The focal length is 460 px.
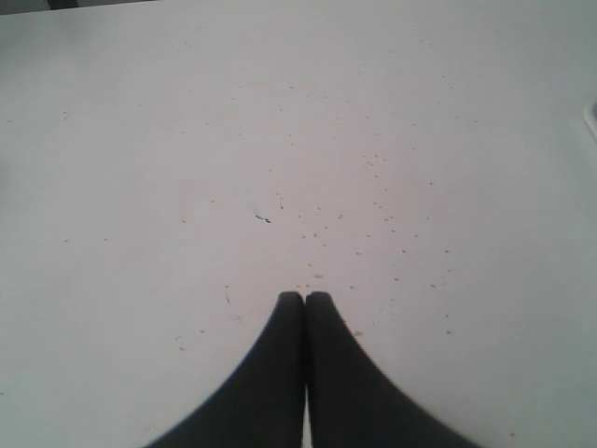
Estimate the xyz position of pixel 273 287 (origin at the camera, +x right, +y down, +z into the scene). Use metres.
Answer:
(-0.014, 0.052, 0.284)

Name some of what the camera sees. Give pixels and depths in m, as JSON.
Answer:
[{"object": "worktop", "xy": [140, 140], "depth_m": 0.413}]

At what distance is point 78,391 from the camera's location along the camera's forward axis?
0.808ft

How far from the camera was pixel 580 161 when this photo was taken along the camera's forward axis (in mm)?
346

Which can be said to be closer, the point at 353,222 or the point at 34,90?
the point at 353,222

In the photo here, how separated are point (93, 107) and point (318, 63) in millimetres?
233

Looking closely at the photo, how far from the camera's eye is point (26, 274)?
30.8 centimetres

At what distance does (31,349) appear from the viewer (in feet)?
0.876

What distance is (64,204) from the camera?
0.356m

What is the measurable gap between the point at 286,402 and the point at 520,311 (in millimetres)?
229

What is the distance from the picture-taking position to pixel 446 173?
0.348 meters

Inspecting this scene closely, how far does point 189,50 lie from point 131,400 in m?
0.408

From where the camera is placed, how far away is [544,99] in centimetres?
40.9

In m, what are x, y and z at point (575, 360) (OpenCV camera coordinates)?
(0.142, 0.080, 0.236)

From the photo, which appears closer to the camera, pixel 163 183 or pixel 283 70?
pixel 163 183

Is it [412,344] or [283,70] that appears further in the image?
[283,70]

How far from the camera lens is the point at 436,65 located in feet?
1.531

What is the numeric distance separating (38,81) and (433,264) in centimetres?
46.1
